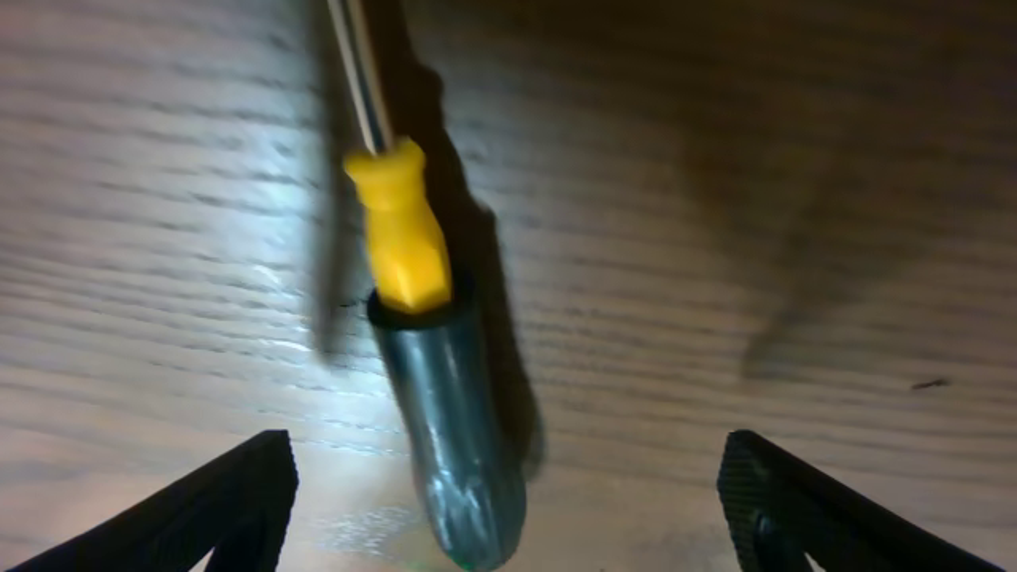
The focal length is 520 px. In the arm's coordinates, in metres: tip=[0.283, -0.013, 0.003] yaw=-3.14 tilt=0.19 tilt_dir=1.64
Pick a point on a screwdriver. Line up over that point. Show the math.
Screwdriver: at (453, 429)
Spot straight below the gripper: (502, 457)
Error right in the picture ≈ -0.009 m
Error up in the picture ≈ 0.011 m
Picture right, in the arm's axes = (cos(yaw), sin(yaw)) = (cos(-3.14), sin(-3.14)) = (-1.000, -0.002)
Picture up, in the arm's axes = (-sin(yaw), cos(yaw)) = (0.002, -1.000)
Move = error right * picture right + error up * picture up = -0.009 * (-1.000, -0.002) + 0.011 * (0.002, -1.000) = (0.009, -0.011) m
New position = tip + move = (0.283, -0.013) + (0.009, -0.011) = (0.292, -0.024) m
Distance to move = sqrt(0.009^2 + (-0.011)^2) = 0.014 m
Lined up before moving (within 0.02 m)? 0.014 < 0.02, so yes
